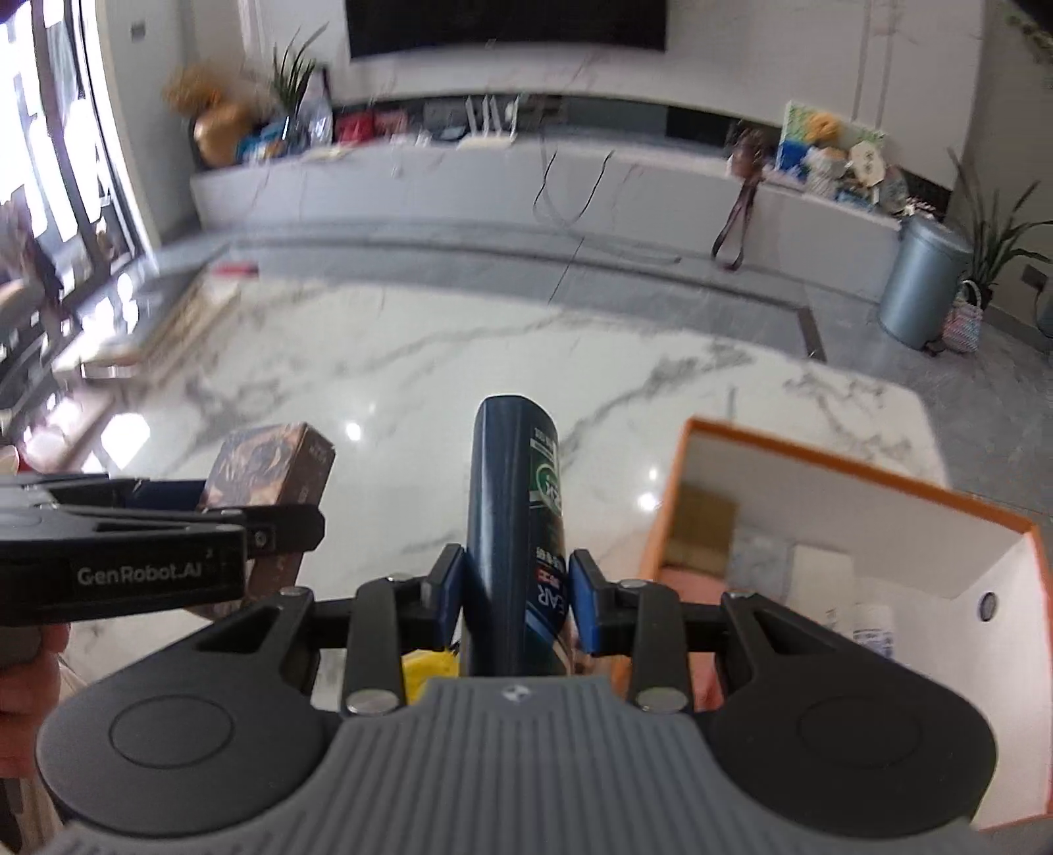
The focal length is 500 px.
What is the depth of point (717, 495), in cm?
30.0
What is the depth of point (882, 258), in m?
1.248
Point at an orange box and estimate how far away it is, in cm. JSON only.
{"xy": [856, 467], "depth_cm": 24.6}
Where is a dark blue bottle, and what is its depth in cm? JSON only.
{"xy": [517, 520], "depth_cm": 13.7}
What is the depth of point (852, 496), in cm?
26.0
